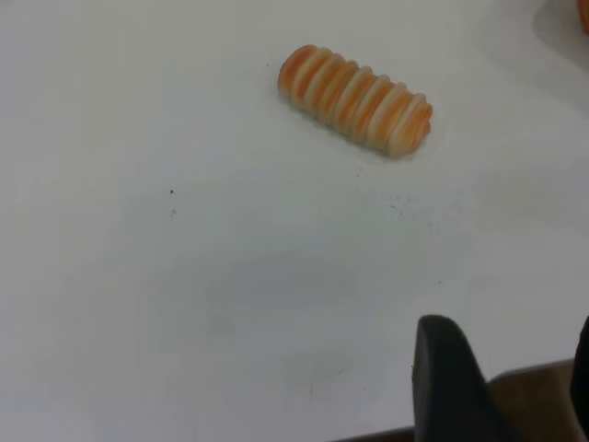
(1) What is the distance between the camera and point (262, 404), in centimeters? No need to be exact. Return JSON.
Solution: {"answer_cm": 42}
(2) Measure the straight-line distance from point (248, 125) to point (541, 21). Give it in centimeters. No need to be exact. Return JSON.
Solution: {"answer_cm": 31}
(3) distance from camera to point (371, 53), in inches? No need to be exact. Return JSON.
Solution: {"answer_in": 22}
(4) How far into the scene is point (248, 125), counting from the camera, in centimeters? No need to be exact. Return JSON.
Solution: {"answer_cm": 54}
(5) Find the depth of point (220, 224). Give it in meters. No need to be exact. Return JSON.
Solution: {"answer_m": 0.49}
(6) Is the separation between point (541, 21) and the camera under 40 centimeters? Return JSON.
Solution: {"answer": false}
